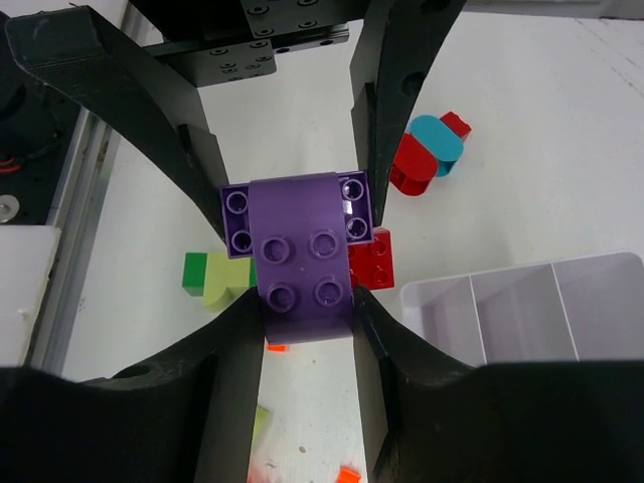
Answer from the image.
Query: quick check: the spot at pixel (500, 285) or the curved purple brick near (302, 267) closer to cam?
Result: The curved purple brick near (302, 267).
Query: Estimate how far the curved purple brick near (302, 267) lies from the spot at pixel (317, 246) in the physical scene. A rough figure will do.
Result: 1 cm.
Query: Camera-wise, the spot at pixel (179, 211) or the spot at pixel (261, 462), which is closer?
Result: The spot at pixel (261, 462).
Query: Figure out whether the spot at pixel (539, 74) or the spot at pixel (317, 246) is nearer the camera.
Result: The spot at pixel (317, 246).
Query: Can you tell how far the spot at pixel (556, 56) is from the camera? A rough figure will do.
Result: 51 cm.
